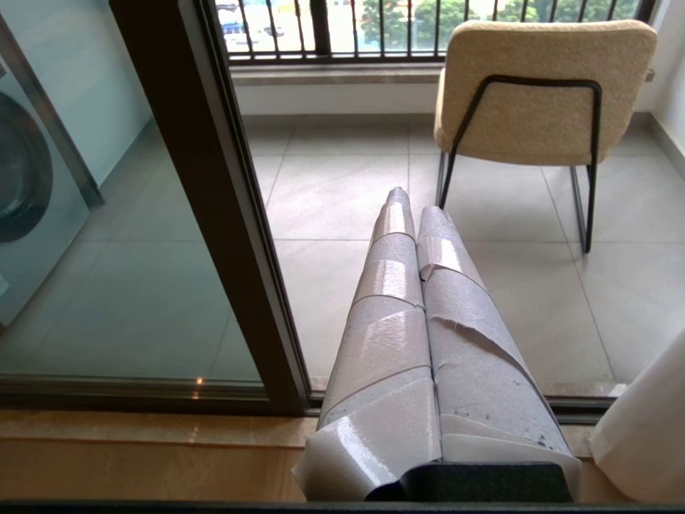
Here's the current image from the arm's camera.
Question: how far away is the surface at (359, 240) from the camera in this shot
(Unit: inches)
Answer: The surface at (359, 240) lies at roughly 70.2 in from the camera.

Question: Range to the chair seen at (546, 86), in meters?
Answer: Relative to the camera, the chair seen at (546, 86) sits at a depth of 1.199 m.

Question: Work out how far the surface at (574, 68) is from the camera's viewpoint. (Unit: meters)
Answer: Looking through the camera, the surface at (574, 68) is about 1.147 m away.

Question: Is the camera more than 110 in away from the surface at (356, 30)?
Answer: No.

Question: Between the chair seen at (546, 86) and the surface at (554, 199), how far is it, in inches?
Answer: The actual distance between the surface at (554, 199) and the chair seen at (546, 86) is close to 29.4 in.

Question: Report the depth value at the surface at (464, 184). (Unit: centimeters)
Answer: The range from the camera to the surface at (464, 184) is 195.1 cm.

